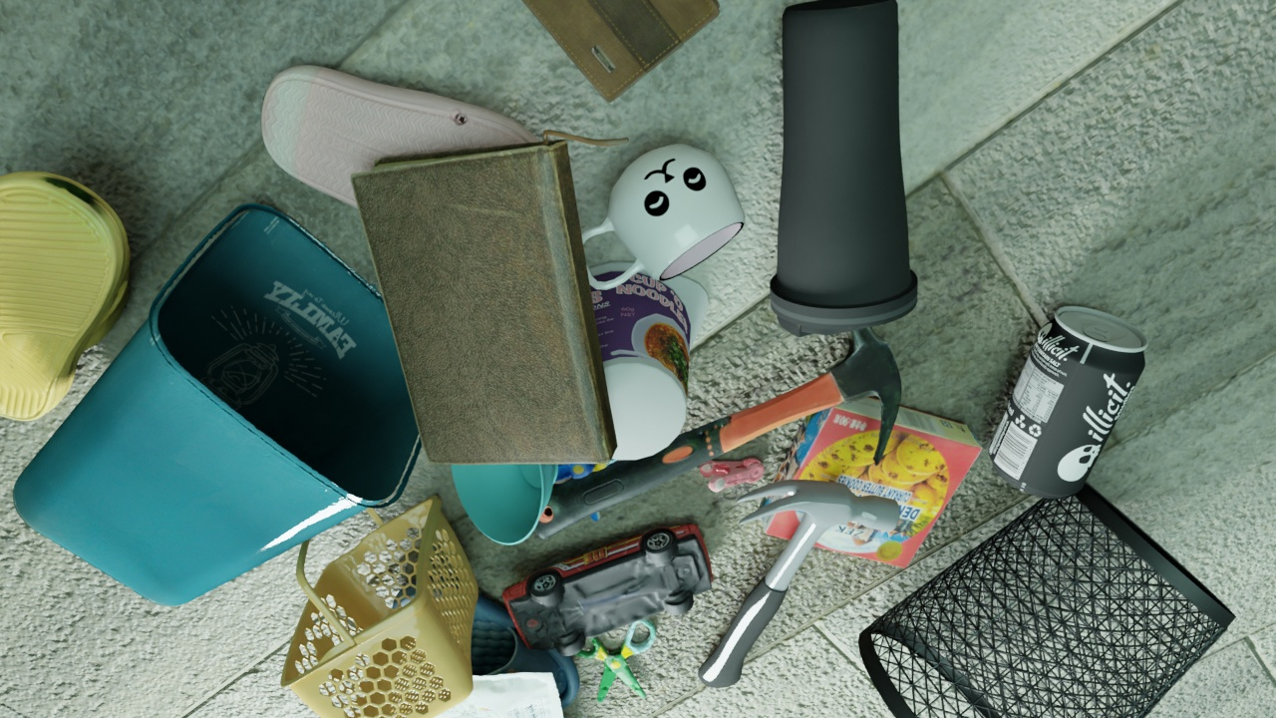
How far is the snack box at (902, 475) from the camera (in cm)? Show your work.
Opposite edges: (786, 459), (950, 499)
True size across the view ≈ 14.9 cm
Size in pixels = √((950 − 786)² + (499 − 459)²) = 169 px
Focal length ≈ 910 px
Depth = focal length × true size / size in pixels = 910 × 14.9 / 169 = 80.2 cm
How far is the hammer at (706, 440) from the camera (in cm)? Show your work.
Opposite edges: (534, 534), (891, 350)
True size across the view ≈ 33.1 cm
Size in pixels = √((891 − 534)² + (534 − 350)²) = 402 px
Depth = focal length × true size / size in pixels = 910 × 33.1 / 402 = 74.9 cm
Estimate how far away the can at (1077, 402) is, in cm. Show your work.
Opposite edges: (1109, 314), (1021, 491)
True size across the view ≈ 16.2 cm
Size in pixels = √((1109 − 1021)² + (491 − 314)²) = 198 px
Depth = focal length × true size / size in pixels = 910 × 16.2 / 198 = 74.5 cm
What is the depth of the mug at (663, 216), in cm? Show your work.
Opposite edges: (589, 276), (739, 200)
True size across the view ≈ 11.7 cm
Size in pixels = √((739 − 589)² + (276 − 200)²) = 168 px
Depth = focal length × true size / size in pixels = 910 × 11.7 / 168 = 63.4 cm
